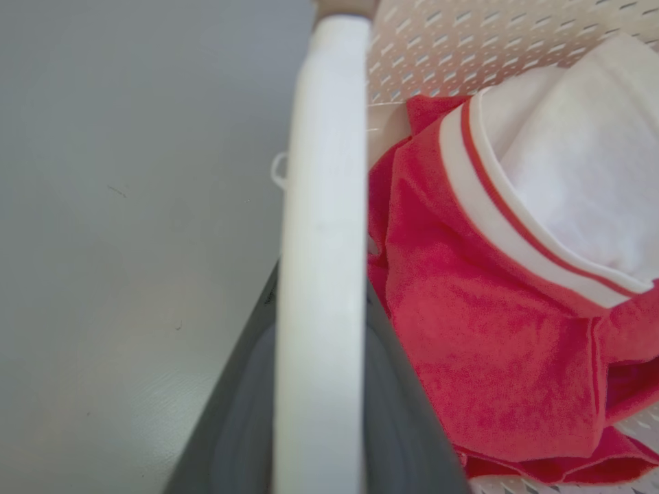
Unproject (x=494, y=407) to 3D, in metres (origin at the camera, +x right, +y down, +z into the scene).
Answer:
(0.069, 0.067, 0.146)

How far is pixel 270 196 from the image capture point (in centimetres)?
33.8

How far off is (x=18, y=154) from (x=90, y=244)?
0.330 ft

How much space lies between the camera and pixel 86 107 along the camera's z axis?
282 millimetres

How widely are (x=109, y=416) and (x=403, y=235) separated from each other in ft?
1.05

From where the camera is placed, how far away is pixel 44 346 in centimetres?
27.4

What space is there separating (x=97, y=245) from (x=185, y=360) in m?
0.14

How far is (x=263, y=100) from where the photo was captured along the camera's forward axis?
0.33m

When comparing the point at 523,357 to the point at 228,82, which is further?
the point at 228,82

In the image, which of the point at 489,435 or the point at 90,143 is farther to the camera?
the point at 90,143

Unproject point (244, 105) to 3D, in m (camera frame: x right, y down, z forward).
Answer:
(-0.086, -0.143, 0.327)

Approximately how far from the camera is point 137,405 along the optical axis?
0.30 metres

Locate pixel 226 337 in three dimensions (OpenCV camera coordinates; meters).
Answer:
(-0.101, 0.088, 0.325)

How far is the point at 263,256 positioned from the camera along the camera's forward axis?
0.34 meters

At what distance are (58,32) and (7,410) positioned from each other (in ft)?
1.12

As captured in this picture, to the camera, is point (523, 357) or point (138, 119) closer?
point (523, 357)

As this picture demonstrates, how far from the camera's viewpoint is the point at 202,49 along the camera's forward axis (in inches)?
12.32

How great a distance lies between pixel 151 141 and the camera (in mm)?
301

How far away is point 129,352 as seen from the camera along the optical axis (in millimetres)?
298

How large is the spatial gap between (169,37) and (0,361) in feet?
1.09

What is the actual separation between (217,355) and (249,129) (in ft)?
0.75
